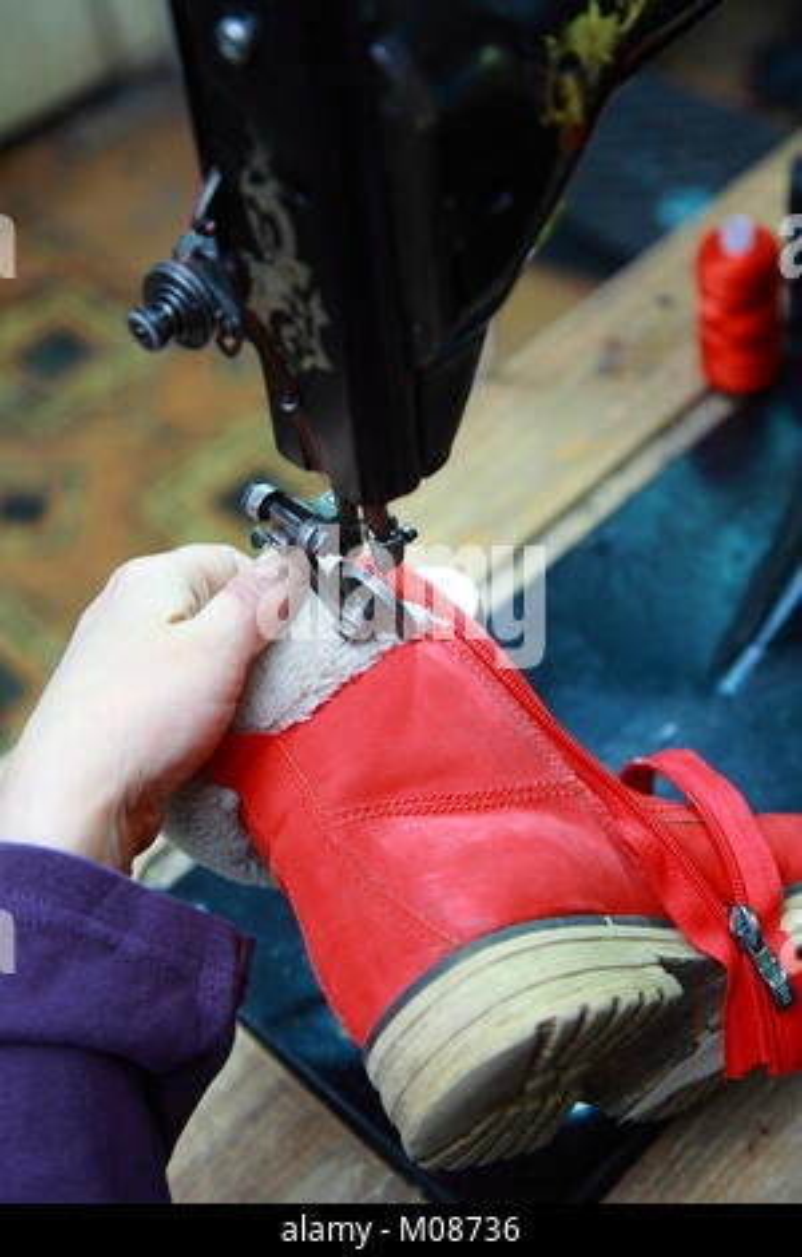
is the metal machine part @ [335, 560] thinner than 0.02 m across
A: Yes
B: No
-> B
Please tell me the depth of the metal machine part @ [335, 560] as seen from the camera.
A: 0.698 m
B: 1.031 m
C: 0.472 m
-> A
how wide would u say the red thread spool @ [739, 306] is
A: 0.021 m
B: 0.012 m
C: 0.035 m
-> C
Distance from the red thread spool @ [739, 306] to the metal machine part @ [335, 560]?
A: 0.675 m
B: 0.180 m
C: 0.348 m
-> C
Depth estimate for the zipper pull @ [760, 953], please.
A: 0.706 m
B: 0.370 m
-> A
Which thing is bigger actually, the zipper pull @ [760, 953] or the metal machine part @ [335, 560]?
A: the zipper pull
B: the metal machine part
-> B
